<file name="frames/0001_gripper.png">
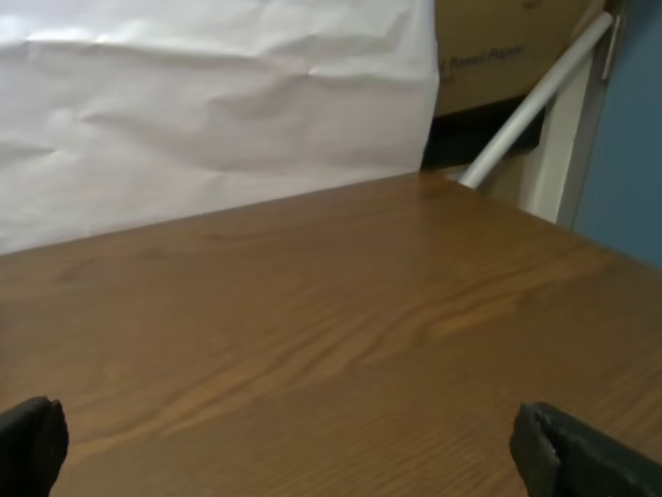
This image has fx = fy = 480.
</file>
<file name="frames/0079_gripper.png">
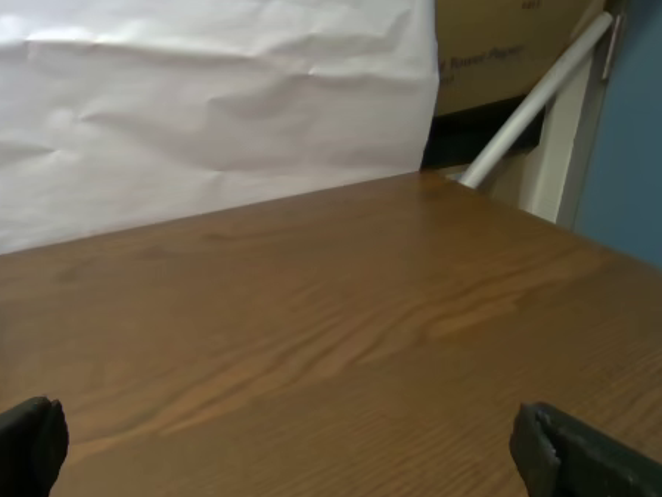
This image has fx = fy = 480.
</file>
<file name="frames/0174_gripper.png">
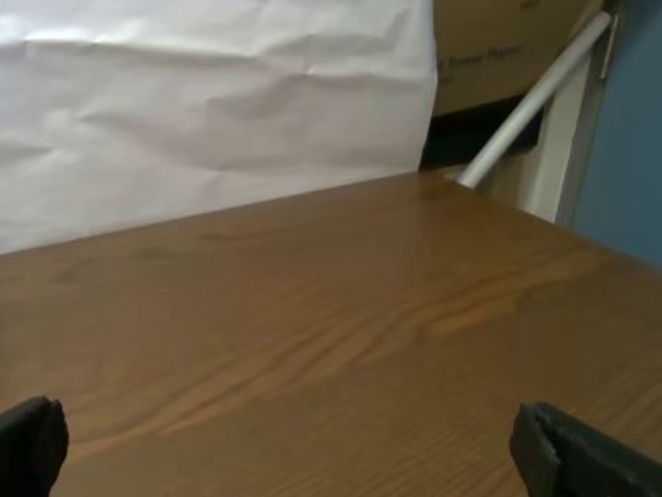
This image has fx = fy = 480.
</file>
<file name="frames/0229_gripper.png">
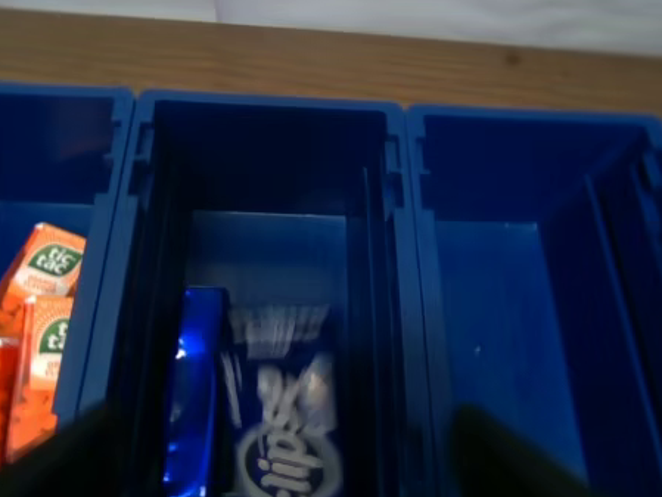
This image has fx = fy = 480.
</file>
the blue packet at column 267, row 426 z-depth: 7.3 inches
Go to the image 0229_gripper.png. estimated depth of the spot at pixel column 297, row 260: 9.5 inches
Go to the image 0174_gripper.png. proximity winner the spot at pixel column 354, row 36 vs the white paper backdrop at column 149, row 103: the white paper backdrop at column 149, row 103
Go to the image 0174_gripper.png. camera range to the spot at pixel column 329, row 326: 16.4 inches
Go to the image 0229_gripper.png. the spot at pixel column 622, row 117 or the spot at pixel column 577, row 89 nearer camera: the spot at pixel column 622, row 117
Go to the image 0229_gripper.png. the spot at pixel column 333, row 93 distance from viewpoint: 11.7 inches
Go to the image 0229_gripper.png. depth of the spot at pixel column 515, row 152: 8.3 inches
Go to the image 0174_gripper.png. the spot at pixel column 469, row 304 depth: 17.7 inches
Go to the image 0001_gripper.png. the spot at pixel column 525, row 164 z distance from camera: 35.6 inches
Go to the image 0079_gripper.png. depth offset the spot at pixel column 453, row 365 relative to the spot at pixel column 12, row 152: -4.2 inches
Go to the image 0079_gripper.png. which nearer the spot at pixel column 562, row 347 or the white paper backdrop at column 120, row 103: the spot at pixel column 562, row 347
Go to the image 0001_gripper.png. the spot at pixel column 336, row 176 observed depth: 27.3 inches
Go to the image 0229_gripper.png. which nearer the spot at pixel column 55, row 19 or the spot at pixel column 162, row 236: the spot at pixel column 162, row 236
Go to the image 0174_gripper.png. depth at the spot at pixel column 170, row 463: 11.4 inches
